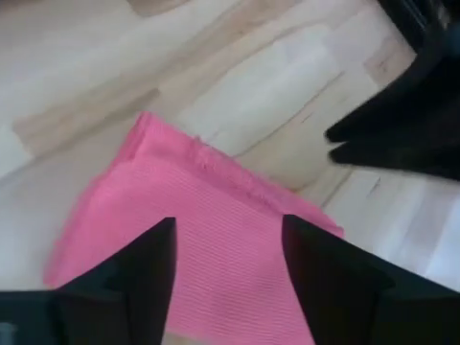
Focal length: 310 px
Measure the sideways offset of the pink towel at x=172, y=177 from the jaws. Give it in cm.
left: 2.7
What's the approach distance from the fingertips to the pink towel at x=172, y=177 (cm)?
8.6
